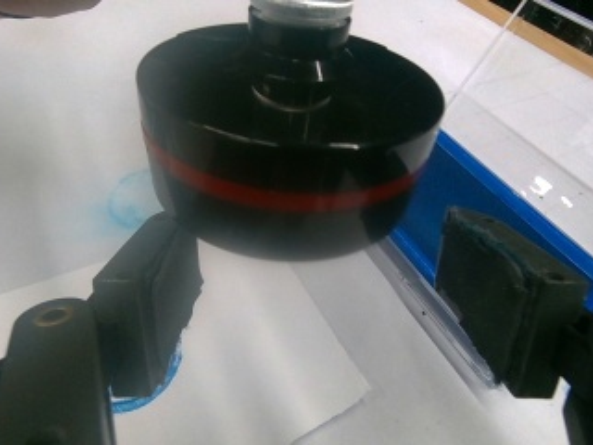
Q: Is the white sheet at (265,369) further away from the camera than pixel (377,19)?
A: No.
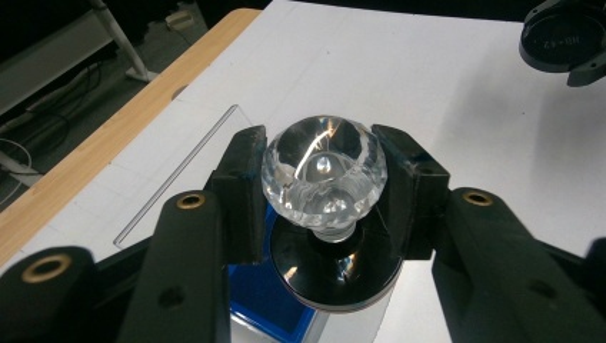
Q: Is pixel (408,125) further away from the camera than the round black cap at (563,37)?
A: Yes.
